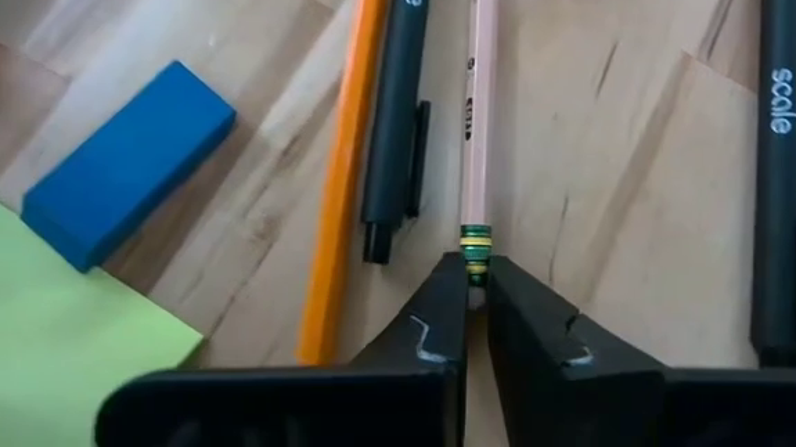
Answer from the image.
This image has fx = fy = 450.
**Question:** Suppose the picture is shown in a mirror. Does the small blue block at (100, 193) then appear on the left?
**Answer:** no

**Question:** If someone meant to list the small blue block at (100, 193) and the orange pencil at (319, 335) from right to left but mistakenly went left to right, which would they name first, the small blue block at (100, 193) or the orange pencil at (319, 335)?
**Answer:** the small blue block

